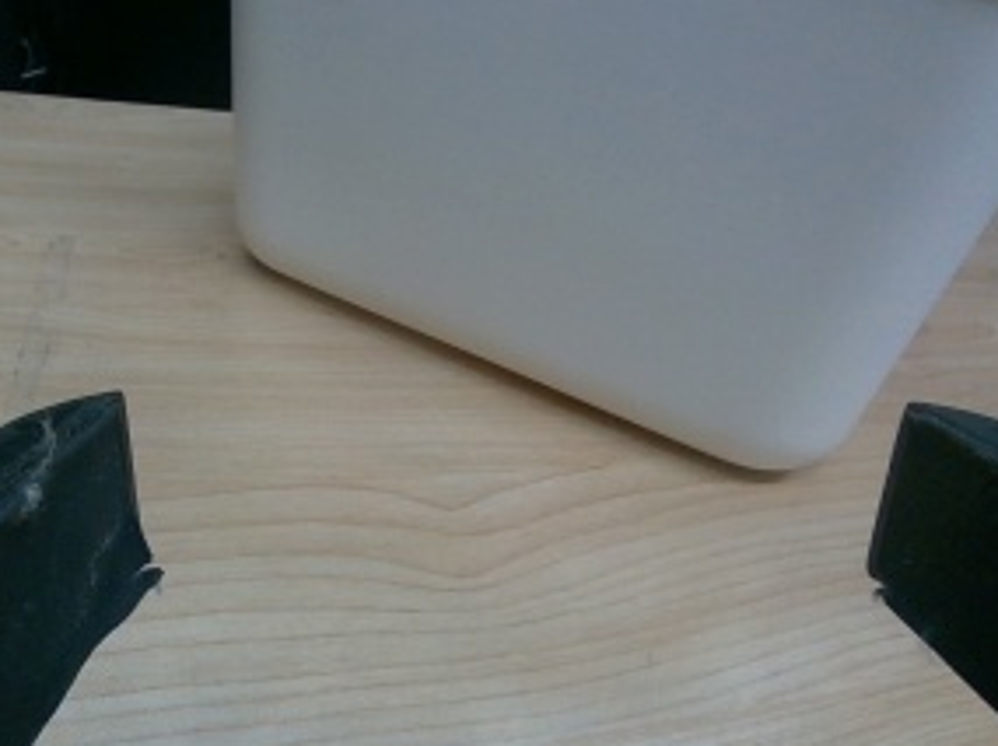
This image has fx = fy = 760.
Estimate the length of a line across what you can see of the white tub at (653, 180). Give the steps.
True size ≈ 23.8 cm
Edges: (243, 224), (982, 224)
Size in pixels = 982 - 243 = 739 px
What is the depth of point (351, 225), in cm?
27.0
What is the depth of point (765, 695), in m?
0.183
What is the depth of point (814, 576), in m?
0.220
